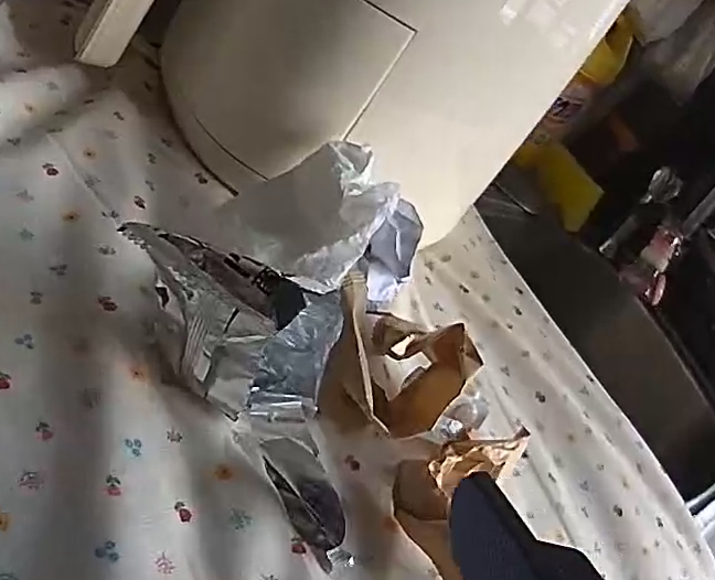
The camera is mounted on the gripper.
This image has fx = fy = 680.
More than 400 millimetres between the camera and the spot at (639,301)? Yes.
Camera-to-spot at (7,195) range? 270 millimetres.
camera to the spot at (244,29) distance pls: 334 millimetres.
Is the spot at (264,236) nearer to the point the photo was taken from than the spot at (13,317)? No.
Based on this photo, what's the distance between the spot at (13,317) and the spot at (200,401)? 80 millimetres.
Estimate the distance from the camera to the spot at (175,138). 368 millimetres.
